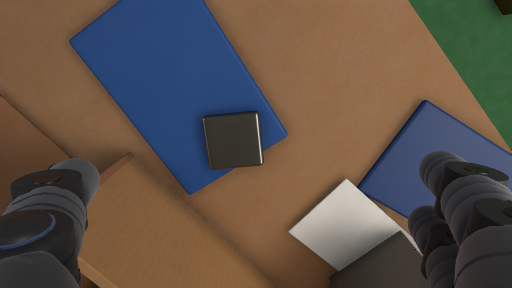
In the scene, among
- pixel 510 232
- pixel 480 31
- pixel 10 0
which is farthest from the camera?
pixel 480 31

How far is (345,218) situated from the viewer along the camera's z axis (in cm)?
51.9

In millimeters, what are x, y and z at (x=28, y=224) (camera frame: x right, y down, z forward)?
(-63, 22, 82)

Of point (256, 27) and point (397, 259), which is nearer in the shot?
point (256, 27)

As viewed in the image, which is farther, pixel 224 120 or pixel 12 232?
pixel 224 120

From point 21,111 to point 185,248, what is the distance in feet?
1.130

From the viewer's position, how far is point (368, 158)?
1.623 ft

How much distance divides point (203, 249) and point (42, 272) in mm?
423

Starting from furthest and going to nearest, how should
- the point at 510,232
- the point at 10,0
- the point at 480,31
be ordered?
1. the point at 480,31
2. the point at 10,0
3. the point at 510,232

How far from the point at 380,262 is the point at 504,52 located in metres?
1.140

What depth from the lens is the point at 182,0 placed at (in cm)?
41.5

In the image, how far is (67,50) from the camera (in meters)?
0.449

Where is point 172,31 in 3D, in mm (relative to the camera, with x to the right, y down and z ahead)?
(-120, -162, 427)

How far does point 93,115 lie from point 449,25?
1.257m

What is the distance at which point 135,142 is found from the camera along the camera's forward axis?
19.32 inches

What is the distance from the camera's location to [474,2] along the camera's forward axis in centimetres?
110.4

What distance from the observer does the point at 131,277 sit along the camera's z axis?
329 millimetres

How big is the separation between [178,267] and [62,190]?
0.322 meters

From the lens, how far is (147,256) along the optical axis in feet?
1.207

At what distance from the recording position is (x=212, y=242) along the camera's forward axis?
50.3cm

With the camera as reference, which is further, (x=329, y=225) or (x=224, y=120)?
(x=329, y=225)

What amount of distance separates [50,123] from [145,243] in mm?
271

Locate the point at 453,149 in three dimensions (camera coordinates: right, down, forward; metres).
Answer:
(0.317, 0.009, 0.476)
